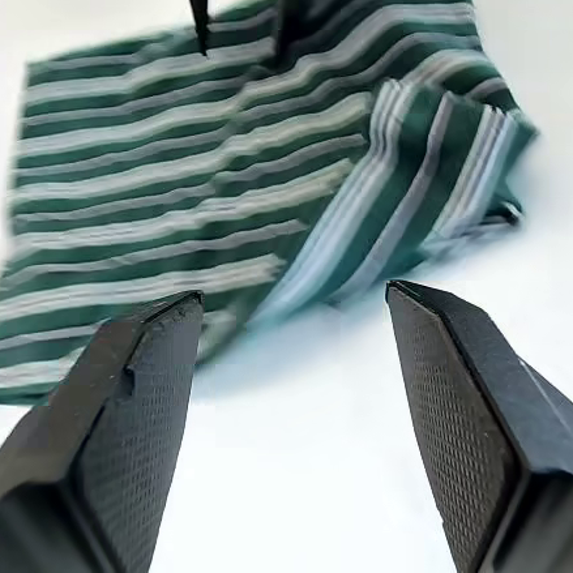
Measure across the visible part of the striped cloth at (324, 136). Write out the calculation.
Real size ~ 32.0 cm
Edge pixels: (10, 252), (497, 73)
Size in the image = sqrt((497 - 10)**2 + (252 - 73)**2) = 519 px
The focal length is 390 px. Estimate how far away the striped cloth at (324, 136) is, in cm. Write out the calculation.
Depth = focal length * real size / size in the image = 390 * 32.0 / 519 = 24.0 cm
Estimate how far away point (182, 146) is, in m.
0.270
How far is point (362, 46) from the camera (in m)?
0.237
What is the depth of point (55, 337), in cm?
24.0
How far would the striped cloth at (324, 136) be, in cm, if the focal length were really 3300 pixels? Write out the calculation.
Depth = focal length * real size / size in the image = 3300 * 32.0 / 519 = 203.5 cm
